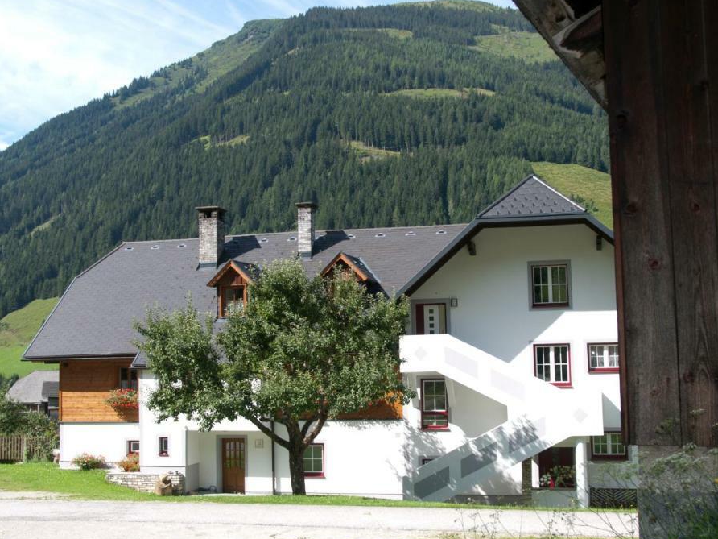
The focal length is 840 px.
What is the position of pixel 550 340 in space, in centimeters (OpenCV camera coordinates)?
(652, 242, 2851)

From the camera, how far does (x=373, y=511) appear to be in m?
19.1

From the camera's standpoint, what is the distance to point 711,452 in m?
4.31

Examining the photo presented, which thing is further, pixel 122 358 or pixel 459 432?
pixel 122 358

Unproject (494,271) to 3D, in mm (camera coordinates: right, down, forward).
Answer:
(4698, 57, 28965)

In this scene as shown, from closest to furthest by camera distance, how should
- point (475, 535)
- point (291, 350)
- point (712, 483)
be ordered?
point (712, 483)
point (475, 535)
point (291, 350)

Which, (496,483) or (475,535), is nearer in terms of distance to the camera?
(475,535)

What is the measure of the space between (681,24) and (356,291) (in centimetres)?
2098

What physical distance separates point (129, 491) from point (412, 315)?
1139cm

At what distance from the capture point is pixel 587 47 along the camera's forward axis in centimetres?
604

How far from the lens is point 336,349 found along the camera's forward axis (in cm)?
2514

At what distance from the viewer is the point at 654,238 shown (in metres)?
4.69

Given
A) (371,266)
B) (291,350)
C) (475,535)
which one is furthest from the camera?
(371,266)

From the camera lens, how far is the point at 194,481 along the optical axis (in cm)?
3161

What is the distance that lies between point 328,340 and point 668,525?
20.3m

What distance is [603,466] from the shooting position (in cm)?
782

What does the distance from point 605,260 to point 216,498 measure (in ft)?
48.4

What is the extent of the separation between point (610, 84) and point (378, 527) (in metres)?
12.2

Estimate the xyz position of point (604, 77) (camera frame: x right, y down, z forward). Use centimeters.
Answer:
(195, -153, 665)

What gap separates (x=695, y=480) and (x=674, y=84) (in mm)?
2168

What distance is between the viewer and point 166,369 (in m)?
25.5

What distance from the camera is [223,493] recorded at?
31.5 m

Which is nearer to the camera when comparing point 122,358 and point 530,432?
point 530,432
